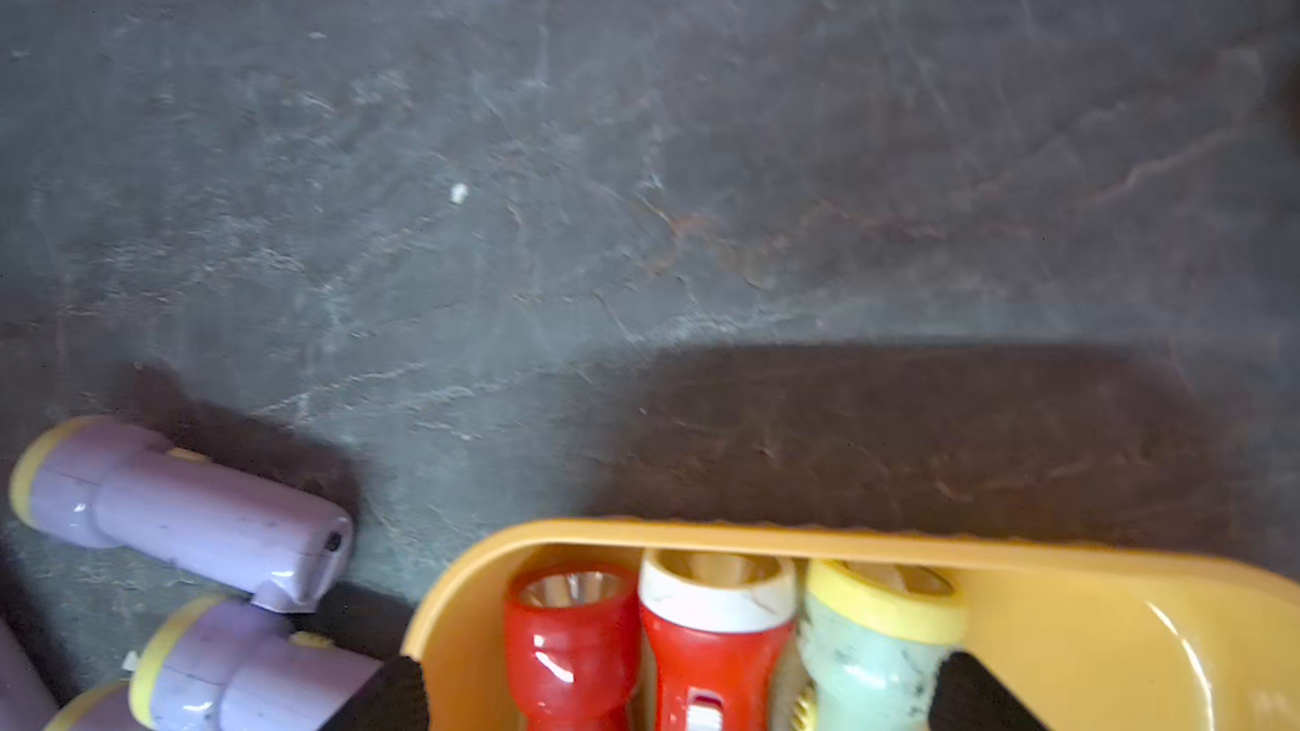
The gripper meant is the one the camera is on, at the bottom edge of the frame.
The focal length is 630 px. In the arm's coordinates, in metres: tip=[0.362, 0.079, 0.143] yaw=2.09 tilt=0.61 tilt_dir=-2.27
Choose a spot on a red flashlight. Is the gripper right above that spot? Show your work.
Red flashlight: pixel (572, 604)
Going straight down, the gripper lands at: (744, 569)
Gap right in the image ≈ -0.053 m
Gap up in the image ≈ -0.014 m
Image right, in the arm's axes = (cos(yaw), sin(yaw)) = (cos(2.09), sin(2.09)) = (-0.496, 0.868)
Image up, in the arm's axes = (-sin(yaw), cos(yaw)) = (-0.868, -0.496)
Move = gap right · image right + gap up · image up = -0.053 · (-0.496, 0.868) + (-0.014) · (-0.868, -0.496) = (0.038, -0.039) m
New position = tip + move = (0.362, 0.079) + (0.038, -0.039) = (0.400, 0.040) m
Length of the move = √(0.038² + (-0.039)²) = 0.054 m
Lined up (within 0.02 m)? 0.054 ≥ 0.02, so no
